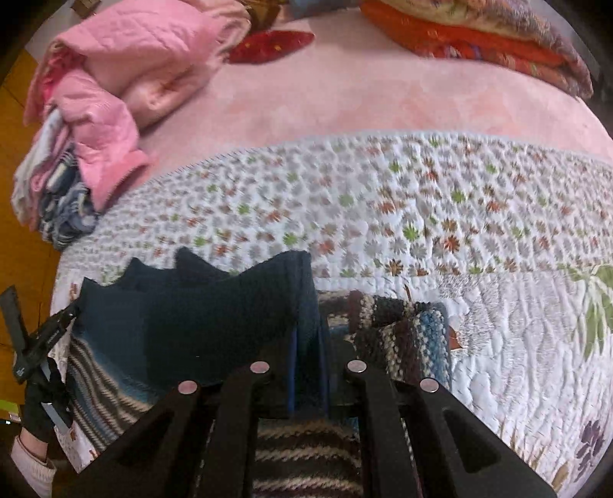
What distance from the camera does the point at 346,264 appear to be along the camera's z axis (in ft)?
0.589

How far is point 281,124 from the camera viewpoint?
273mm

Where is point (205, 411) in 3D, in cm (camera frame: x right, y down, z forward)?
(-3.4, 5.1, 6.2)

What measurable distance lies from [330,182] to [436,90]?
0.227 meters

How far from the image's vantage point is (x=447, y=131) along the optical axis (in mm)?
194

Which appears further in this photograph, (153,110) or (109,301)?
(153,110)

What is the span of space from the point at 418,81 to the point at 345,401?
0.383 metres

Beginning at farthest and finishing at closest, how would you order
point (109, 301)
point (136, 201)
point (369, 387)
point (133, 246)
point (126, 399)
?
point (136, 201), point (133, 246), point (109, 301), point (126, 399), point (369, 387)

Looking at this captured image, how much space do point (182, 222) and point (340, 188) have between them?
0.182 meters

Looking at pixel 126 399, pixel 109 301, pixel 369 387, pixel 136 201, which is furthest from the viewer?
pixel 136 201

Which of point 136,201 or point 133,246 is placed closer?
point 133,246

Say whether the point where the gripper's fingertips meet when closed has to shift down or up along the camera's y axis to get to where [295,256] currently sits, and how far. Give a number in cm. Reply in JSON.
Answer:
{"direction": "up", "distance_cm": 3.9}

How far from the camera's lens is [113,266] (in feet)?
0.908

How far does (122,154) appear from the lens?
0.312 m

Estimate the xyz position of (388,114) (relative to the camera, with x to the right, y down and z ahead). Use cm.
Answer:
(9.7, -17.2, 22.7)

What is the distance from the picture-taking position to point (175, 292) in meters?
0.182

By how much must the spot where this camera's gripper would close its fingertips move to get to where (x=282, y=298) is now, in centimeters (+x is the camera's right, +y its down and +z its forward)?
(-1.6, -1.2, 1.9)

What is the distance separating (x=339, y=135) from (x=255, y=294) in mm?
192

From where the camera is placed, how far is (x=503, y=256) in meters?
0.139

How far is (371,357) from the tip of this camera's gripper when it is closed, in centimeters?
4.1

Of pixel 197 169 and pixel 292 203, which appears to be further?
pixel 197 169

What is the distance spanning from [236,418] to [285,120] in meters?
0.321

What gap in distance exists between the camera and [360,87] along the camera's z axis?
10.35 inches

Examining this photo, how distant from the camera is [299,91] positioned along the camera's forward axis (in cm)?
29.8

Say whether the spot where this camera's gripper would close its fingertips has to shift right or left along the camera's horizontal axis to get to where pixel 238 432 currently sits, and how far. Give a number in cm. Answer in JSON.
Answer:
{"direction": "left", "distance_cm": 1.9}

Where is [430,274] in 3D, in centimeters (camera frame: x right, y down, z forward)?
(9.1, 1.1, 15.6)

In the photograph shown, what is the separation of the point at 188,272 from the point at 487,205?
268mm
